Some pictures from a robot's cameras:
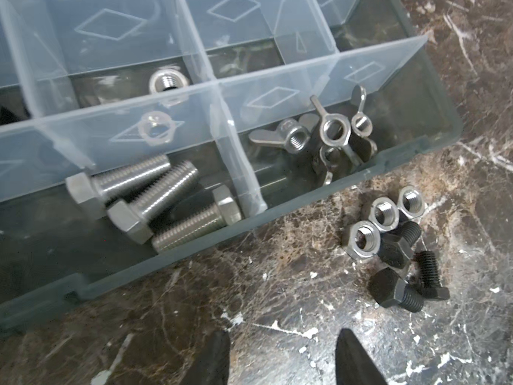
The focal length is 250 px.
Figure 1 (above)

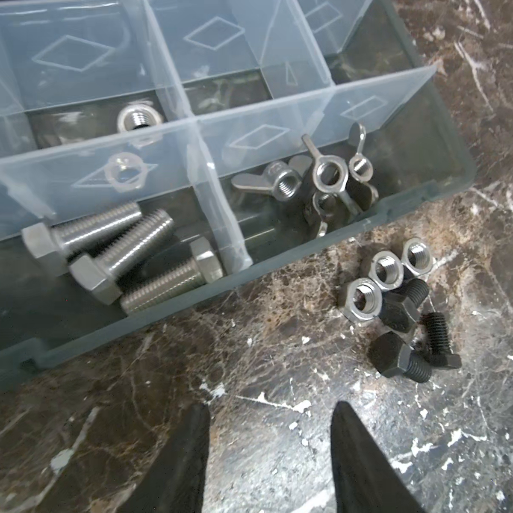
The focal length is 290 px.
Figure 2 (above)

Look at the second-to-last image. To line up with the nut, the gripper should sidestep left.
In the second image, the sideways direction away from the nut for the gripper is right.
